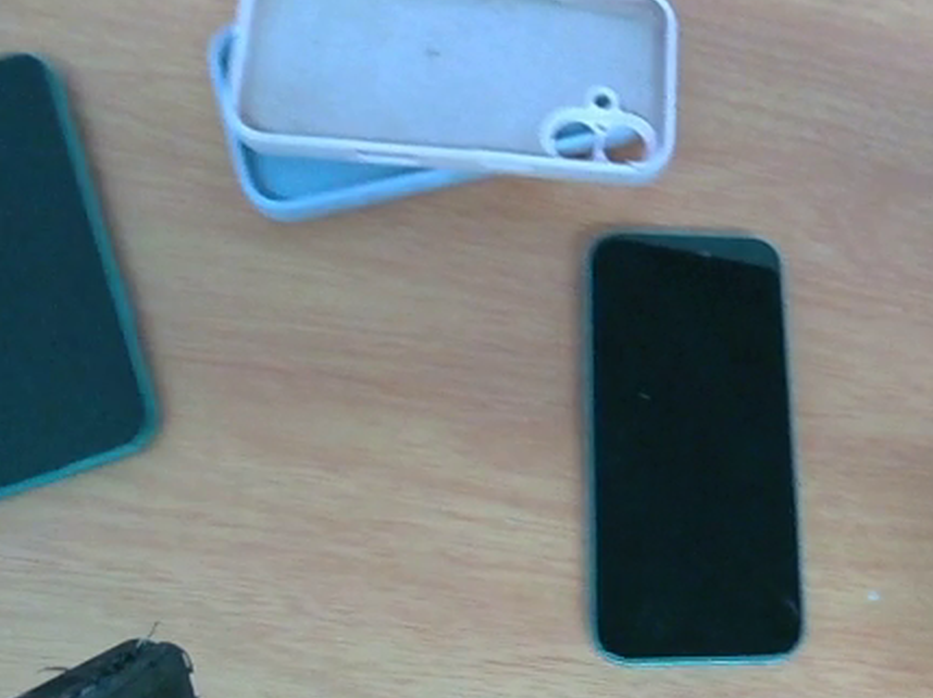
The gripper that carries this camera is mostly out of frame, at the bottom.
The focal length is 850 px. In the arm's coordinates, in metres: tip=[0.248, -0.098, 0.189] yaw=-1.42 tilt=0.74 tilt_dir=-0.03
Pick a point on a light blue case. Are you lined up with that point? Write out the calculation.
Light blue case: pixel (288, 188)
Going straight down, the gripper lands at: (499, 652)
Error right in the image ≈ -0.078 m
Error up in the image ≈ 0.151 m
Image right, in the arm's axes = (cos(yaw), sin(yaw)) = (cos(-1.42), sin(-1.42)) = (0.150, -0.989)
Image up, in the arm's axes = (-sin(yaw), cos(yaw)) = (0.989, 0.150)
Move = error right × image right + error up × image up = -0.078 × (0.150, -0.989) + 0.151 × (0.989, 0.150) = (0.138, 0.100) m
Target = tip + move = (0.248, -0.098) + (0.138, 0.100) = (0.386, 0.002) m
Length of the move = √(0.138² + 0.100²) = 0.170 m
Lined up (within 0.02 m)? 0.170 ≥ 0.02, so no
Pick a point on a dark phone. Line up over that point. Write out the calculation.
Dark phone: pixel (692, 492)
Going straight down, the gripper lands at: (499, 652)
Error right in the image ≈ 0.062 m
Error up in the image ≈ 0.051 m
Image right, in the arm's axes = (cos(yaw), sin(yaw)) = (cos(-1.42), sin(-1.42)) = (0.150, -0.989)
Image up, in the arm's axes = (-sin(yaw), cos(yaw)) = (0.989, 0.150)
Move = error right × image right + error up × image up = 0.062 × (0.150, -0.989) + 0.051 × (0.989, 0.150) = (0.060, -0.054) m
Target = tip + move = (0.248, -0.098) + (0.060, -0.054) = (0.308, -0.152) m
Length of the move = √(0.060² + (-0.054)²) = 0.081 m
Lined up to begin with (within 0.02 m)? 0.081 ≥ 0.02, so no
